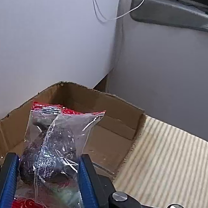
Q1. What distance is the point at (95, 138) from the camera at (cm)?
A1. 31.9 centimeters.

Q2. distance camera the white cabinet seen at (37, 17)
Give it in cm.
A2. 31.9 centimeters.

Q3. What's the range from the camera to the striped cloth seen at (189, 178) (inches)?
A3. 11.1 inches.

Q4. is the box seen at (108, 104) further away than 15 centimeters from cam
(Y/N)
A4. Y.

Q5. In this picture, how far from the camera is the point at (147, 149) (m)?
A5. 0.322 meters.

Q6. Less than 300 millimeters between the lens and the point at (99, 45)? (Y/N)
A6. N.

